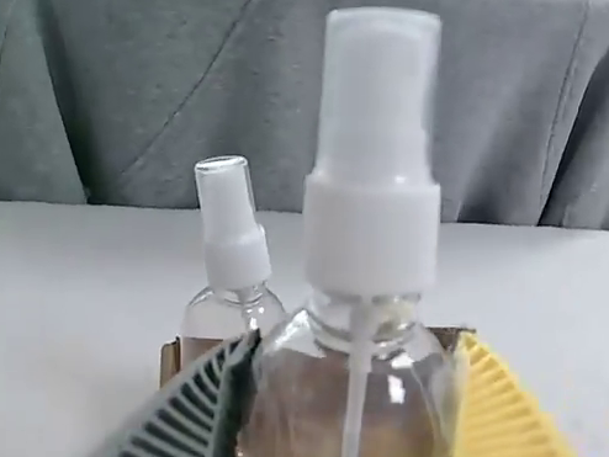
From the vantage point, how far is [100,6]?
38.0 cm

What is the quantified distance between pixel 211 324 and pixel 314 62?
0.793ft

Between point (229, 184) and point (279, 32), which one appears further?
point (279, 32)

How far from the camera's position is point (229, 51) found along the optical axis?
38.9 centimetres

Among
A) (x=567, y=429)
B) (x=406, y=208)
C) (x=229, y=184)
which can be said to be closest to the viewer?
(x=406, y=208)

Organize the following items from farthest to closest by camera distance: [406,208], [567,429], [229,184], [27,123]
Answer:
[27,123], [567,429], [229,184], [406,208]

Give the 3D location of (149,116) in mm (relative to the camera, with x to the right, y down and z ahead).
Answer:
(-115, -83, 423)

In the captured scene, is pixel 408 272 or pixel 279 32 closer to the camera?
pixel 408 272

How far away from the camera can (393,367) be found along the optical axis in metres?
0.10

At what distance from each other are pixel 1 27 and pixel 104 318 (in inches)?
8.32

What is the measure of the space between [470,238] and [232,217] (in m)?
0.35

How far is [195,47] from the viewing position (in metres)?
0.39

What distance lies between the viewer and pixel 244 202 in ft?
0.66

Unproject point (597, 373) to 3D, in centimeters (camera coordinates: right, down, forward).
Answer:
(18.9, 9.4, 35.1)

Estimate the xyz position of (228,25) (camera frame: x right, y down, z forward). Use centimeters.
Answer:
(-5.0, -13.5, 37.9)

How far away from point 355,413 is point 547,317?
34.9 centimetres

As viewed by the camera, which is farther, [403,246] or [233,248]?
[233,248]

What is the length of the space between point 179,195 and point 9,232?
0.13m

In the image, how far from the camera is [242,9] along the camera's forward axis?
1.225ft

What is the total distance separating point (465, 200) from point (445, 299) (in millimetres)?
111

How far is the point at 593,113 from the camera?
1.484 feet

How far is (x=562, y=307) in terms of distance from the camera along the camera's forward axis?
1.365 feet

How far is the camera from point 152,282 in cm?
40.6
